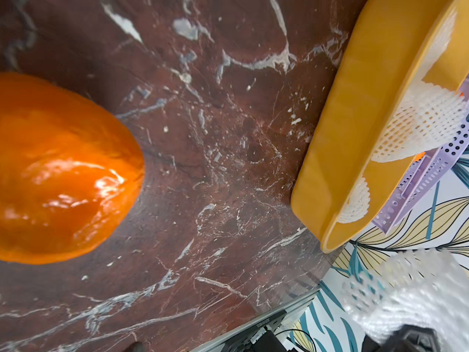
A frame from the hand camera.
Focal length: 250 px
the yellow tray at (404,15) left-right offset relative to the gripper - Right: 91 mm.
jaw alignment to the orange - Left: 72 mm and up: 66 mm.
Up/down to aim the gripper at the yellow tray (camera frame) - Up.
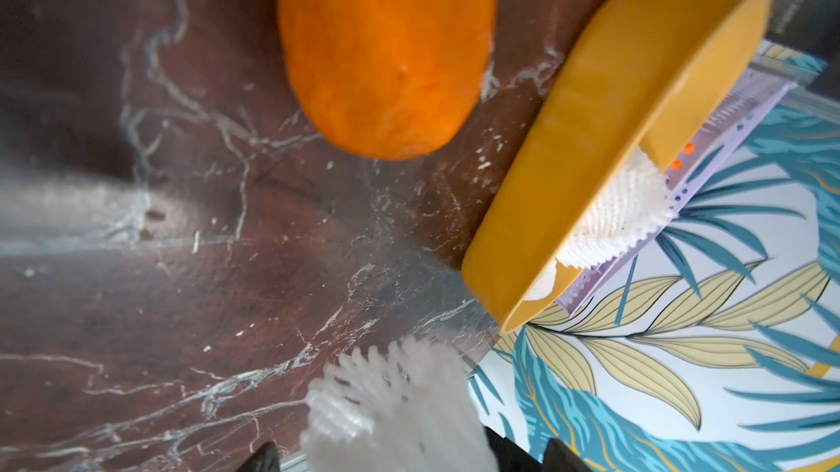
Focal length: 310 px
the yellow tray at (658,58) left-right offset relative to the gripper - Right: 123 mm.
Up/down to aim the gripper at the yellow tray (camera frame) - Up.
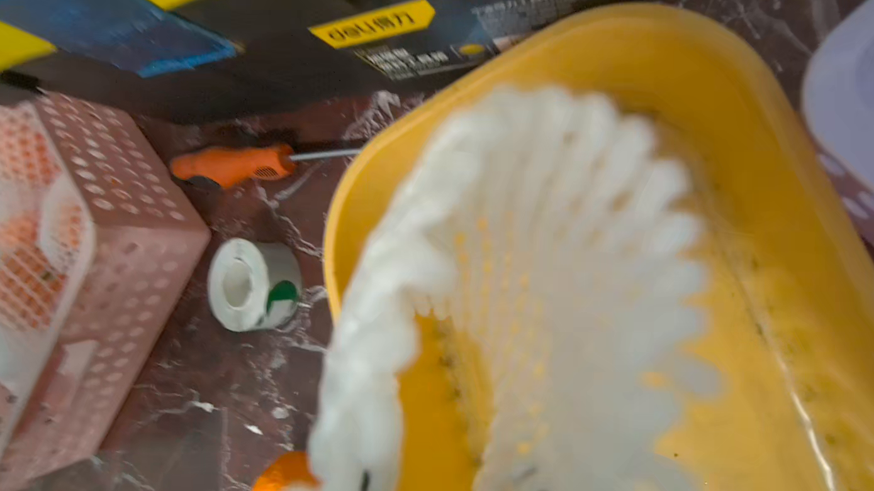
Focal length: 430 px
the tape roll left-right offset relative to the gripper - Left: 116 mm.
